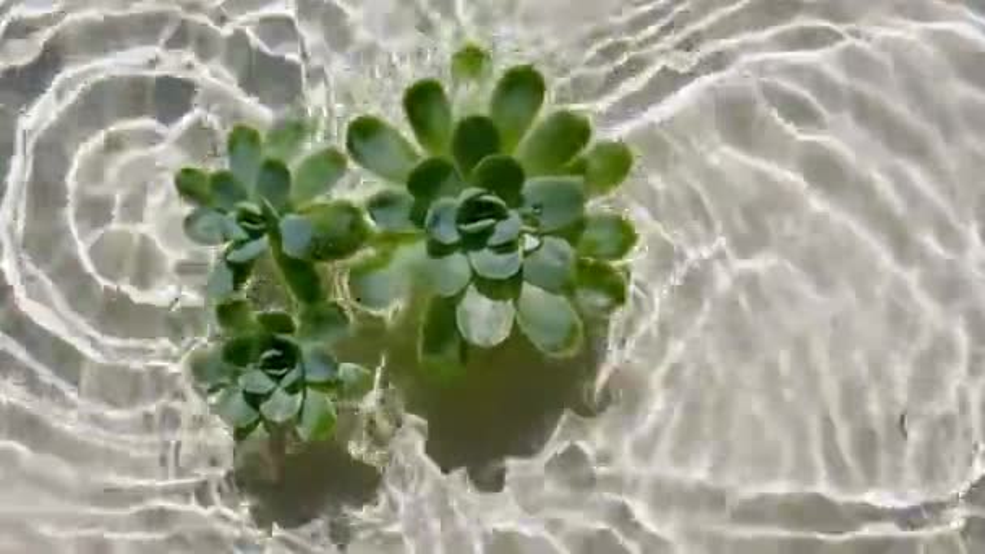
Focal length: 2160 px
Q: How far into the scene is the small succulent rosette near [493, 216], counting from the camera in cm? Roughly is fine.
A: ~62 cm.
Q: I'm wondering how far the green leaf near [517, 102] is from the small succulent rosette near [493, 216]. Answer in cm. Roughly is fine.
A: ~4 cm.
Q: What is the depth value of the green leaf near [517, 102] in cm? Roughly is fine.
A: ~63 cm.
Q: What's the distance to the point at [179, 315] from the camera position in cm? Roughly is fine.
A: ~70 cm.
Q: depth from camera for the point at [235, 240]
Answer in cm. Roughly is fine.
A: ~64 cm.
